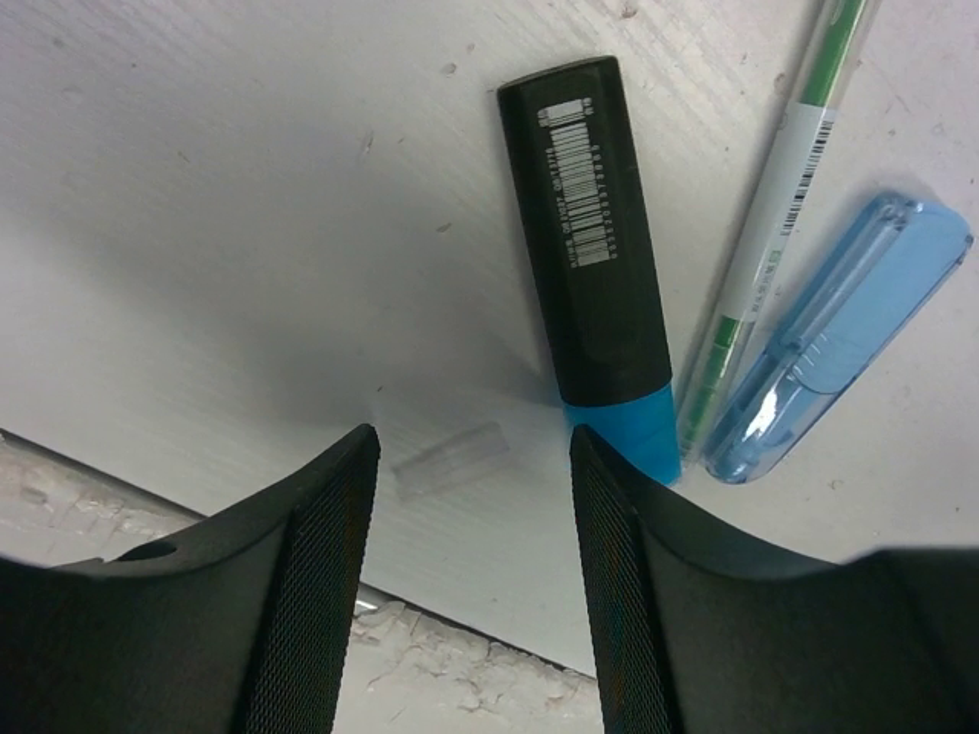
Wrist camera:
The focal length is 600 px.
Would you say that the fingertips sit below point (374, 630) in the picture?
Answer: No.
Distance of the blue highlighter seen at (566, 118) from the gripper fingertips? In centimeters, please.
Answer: I'd put it at 8.3 centimeters.
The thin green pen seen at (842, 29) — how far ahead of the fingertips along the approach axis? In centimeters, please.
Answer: Roughly 5.0 centimeters ahead of the tips.
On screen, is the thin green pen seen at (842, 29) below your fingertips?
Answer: No.
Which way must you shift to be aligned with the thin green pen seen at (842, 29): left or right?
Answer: Right, no doubt.
